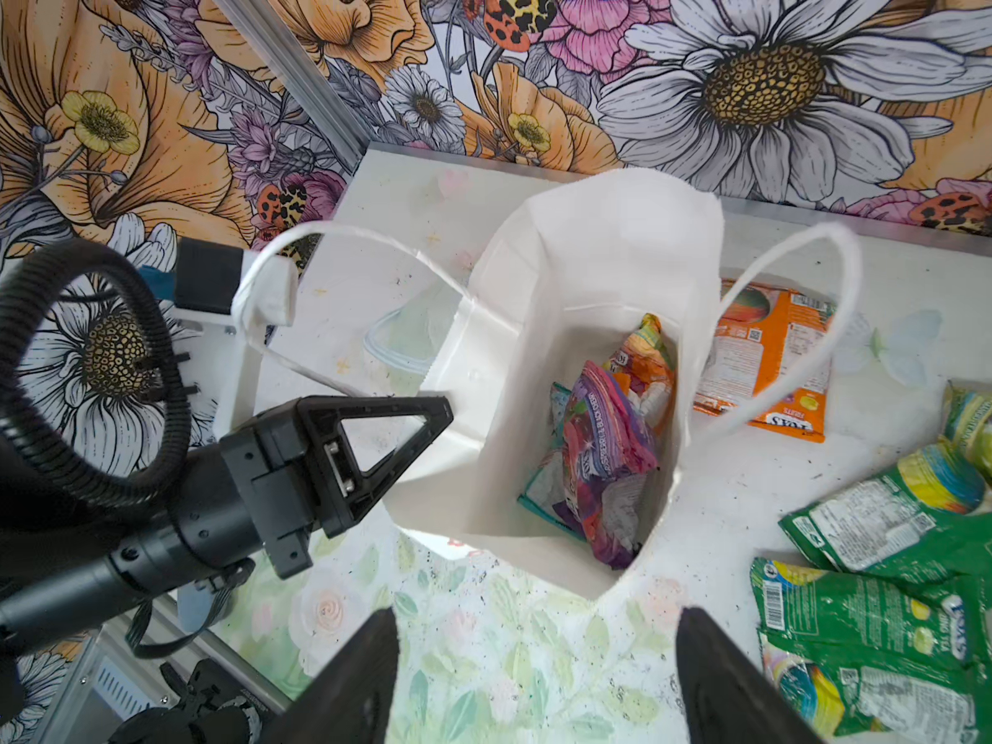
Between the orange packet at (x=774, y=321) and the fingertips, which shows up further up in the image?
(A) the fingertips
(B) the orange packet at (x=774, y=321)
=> (B) the orange packet at (x=774, y=321)
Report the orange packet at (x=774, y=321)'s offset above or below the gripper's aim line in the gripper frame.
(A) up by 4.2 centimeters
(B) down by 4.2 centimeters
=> (B) down by 4.2 centimeters
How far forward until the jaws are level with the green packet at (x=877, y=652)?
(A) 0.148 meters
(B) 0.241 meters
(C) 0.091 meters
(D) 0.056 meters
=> (A) 0.148 meters
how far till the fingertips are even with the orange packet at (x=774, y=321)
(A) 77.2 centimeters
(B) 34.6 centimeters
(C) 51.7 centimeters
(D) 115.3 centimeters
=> (B) 34.6 centimeters
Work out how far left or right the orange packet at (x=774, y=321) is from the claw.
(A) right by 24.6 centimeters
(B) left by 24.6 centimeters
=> (A) right by 24.6 centimeters
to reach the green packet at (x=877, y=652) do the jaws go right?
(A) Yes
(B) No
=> (A) Yes
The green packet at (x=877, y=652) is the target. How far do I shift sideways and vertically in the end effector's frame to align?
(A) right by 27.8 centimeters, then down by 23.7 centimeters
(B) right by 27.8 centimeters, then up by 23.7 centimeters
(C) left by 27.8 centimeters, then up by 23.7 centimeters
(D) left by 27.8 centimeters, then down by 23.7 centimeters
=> (A) right by 27.8 centimeters, then down by 23.7 centimeters
